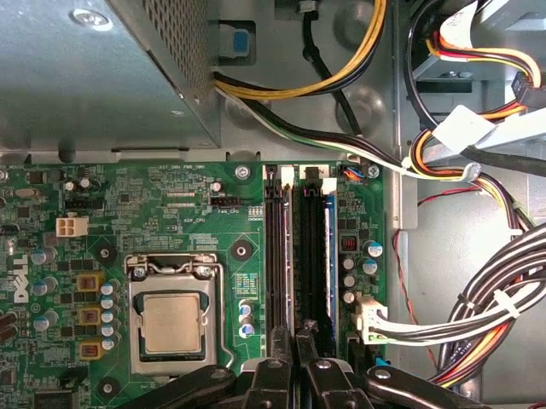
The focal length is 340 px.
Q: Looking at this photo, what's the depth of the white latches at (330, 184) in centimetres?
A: 16.7
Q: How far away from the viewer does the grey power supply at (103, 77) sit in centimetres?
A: 8.5
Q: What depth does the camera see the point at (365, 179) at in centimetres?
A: 17.7
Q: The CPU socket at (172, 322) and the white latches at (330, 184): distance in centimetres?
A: 11.1
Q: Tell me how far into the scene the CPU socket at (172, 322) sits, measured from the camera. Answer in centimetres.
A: 18.1
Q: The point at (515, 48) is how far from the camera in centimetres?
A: 15.6
